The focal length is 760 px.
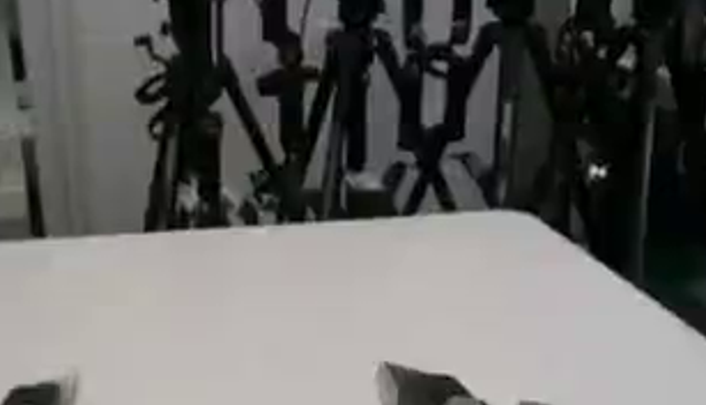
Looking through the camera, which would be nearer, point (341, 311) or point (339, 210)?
point (341, 311)

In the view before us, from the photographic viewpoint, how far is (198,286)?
56.4 centimetres

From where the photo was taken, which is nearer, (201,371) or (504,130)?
(201,371)

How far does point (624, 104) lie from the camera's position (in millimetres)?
1437

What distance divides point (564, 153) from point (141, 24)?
0.836 m

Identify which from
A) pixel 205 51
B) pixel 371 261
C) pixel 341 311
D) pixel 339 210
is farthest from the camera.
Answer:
pixel 339 210

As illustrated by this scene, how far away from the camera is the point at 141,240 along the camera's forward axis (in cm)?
65.1

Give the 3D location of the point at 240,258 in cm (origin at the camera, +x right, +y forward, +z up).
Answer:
(-9.3, 61.6, -4.6)

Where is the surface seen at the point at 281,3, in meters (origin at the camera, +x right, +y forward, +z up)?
(-0.112, 1.165, 0.300)

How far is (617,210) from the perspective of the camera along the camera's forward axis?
55.60 inches

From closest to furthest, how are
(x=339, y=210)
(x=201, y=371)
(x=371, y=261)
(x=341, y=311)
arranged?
(x=201, y=371)
(x=341, y=311)
(x=371, y=261)
(x=339, y=210)

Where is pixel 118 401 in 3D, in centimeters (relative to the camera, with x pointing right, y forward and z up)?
(-13.3, 41.3, -11.3)

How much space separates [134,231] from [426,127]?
25.42 inches

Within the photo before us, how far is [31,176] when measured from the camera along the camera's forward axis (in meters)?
0.896

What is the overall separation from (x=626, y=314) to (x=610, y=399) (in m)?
0.116

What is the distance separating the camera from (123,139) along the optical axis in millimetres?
1542

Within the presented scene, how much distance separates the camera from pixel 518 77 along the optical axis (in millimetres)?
1304

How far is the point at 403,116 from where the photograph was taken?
4.573 ft

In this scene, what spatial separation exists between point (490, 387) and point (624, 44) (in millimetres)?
1127

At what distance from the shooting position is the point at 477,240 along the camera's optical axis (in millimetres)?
672

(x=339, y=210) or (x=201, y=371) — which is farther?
(x=339, y=210)

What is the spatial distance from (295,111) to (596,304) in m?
0.749

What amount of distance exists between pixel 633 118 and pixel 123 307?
3.690ft
